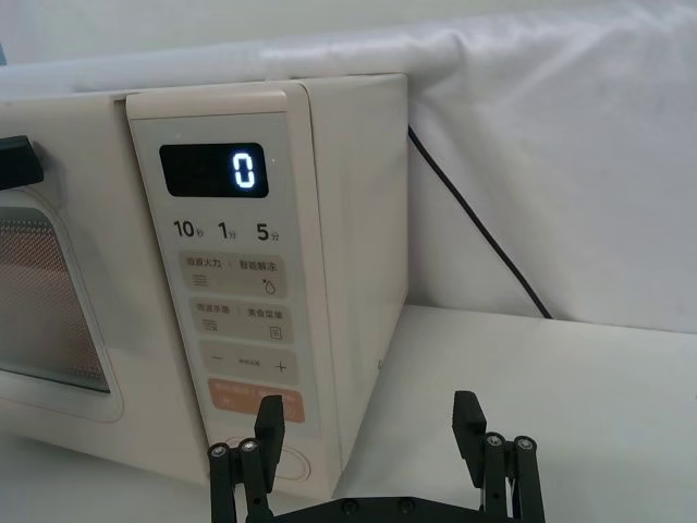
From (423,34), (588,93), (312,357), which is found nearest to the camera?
(312,357)

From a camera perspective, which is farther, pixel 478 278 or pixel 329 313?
pixel 478 278

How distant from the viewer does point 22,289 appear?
0.897 ft

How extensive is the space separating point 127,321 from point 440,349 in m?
0.29

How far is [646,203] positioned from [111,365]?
0.46 m

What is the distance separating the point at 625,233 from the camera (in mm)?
408

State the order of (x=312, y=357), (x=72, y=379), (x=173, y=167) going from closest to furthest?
(x=173, y=167), (x=312, y=357), (x=72, y=379)

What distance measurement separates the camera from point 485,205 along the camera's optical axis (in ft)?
1.48

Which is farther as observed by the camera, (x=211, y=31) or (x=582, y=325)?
(x=211, y=31)

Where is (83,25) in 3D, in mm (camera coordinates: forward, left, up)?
(642, 406, 367)

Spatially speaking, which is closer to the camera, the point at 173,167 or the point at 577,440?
the point at 173,167

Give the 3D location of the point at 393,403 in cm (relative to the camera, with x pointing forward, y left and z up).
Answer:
(36.7, -3.6, -11.6)

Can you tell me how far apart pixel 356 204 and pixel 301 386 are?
11.3 centimetres

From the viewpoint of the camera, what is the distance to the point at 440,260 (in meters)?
0.50

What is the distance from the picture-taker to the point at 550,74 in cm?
37.2

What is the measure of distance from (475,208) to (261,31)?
358mm

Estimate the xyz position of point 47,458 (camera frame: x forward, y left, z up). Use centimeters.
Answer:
(32.9, 23.6, -14.7)

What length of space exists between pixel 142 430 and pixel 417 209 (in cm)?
33.8

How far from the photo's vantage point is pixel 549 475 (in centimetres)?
29.2

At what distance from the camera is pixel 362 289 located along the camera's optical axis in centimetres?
29.6

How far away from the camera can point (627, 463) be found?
11.63 inches

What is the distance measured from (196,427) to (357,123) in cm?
21.4

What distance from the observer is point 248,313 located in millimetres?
220
